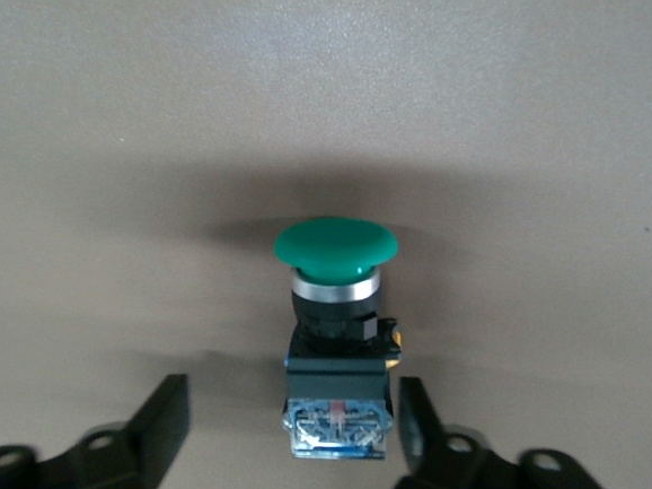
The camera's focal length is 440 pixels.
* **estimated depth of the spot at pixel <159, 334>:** 17 centimeters
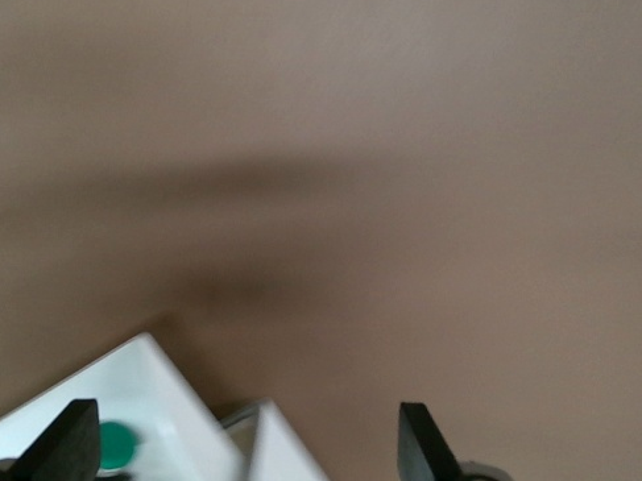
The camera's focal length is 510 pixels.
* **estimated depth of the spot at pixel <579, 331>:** 43 centimeters
